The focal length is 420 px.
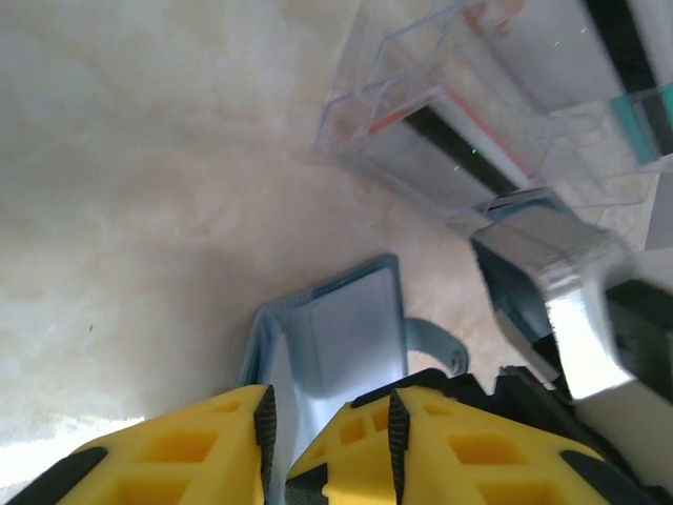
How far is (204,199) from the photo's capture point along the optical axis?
6.07 inches

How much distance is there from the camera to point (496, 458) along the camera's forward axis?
0.233 ft

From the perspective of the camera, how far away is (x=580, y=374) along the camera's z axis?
0.326 ft

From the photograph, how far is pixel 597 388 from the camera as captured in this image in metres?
0.101

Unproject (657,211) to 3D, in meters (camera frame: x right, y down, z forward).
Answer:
(0.451, -0.061, 0.562)

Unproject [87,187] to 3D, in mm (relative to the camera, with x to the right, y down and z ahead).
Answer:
(-76, -21, 129)

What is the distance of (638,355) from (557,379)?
0.024 metres

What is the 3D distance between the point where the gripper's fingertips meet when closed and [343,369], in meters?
0.120

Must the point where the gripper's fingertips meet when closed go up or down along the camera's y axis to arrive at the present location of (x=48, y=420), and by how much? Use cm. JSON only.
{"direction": "down", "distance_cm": 1.9}

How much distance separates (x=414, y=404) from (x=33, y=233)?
119mm

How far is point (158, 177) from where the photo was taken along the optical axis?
14.2 cm

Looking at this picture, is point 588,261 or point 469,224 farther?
point 469,224

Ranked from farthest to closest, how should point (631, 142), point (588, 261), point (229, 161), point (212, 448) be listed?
point (631, 142)
point (229, 161)
point (588, 261)
point (212, 448)

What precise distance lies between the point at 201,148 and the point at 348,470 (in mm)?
124

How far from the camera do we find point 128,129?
0.439 feet

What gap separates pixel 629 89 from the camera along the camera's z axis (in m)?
0.178

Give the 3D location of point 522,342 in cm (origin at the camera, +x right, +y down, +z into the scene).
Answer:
(5.8, 2.6, 12.3)

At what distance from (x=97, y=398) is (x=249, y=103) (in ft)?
0.393

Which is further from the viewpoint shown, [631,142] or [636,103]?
[631,142]

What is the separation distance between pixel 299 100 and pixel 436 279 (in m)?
0.140

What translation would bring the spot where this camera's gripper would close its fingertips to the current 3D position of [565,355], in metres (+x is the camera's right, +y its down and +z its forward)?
(0.055, -0.011, 0.004)

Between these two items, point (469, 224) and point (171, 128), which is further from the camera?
point (469, 224)

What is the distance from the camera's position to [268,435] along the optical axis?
0.284 feet

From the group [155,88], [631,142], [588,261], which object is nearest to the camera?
[588,261]

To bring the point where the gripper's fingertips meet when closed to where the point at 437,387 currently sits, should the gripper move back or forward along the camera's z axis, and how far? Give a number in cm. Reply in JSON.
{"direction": "forward", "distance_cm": 5.9}

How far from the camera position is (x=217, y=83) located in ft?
0.490

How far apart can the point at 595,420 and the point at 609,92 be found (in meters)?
0.141
